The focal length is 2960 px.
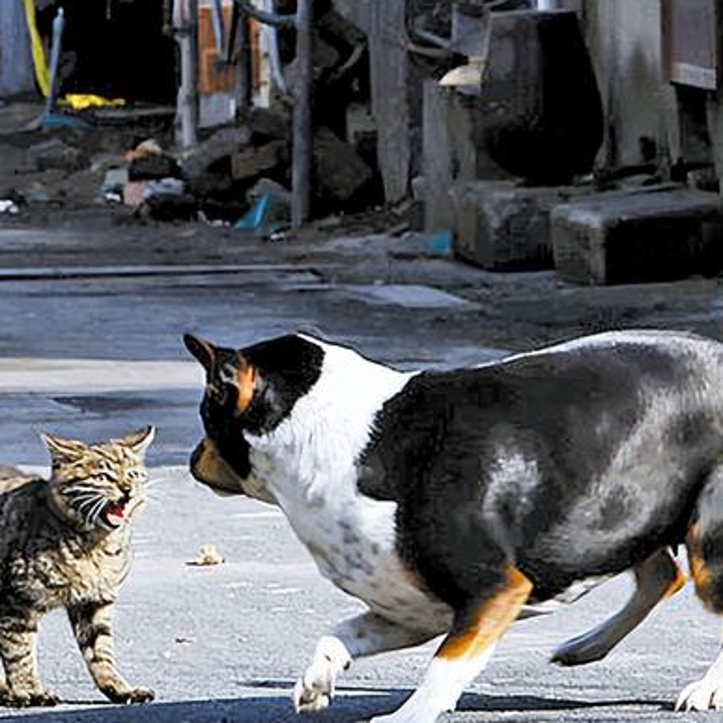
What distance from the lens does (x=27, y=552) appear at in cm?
616

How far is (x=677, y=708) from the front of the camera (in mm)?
6192

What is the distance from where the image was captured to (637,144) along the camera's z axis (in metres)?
18.3

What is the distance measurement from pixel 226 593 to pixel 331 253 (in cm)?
1110

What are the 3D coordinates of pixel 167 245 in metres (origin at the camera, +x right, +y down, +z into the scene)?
(-1.31, -0.78, 19.99)

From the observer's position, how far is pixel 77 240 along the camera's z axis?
20394 millimetres

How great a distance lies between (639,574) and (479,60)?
13.3 m

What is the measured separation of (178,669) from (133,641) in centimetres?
39

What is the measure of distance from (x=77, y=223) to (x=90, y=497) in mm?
15710

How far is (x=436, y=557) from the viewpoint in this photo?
577 centimetres

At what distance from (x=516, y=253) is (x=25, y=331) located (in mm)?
3659

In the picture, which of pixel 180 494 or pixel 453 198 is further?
pixel 453 198

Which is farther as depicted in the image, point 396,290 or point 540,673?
point 396,290

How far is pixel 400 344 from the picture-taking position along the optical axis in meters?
14.2

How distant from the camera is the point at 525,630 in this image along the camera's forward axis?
24.2ft

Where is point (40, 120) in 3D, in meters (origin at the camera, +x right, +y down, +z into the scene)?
(-3.25, -2.44, 29.95)

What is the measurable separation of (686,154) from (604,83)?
155cm

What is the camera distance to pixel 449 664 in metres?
5.75

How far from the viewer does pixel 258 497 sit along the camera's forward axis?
19.9ft

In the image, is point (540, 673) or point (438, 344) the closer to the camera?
point (540, 673)

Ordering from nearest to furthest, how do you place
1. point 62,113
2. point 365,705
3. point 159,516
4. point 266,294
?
point 365,705
point 159,516
point 266,294
point 62,113

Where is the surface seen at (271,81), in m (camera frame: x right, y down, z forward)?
(-0.73, -2.28, 24.17)

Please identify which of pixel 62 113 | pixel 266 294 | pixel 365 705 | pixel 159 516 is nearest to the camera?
pixel 365 705
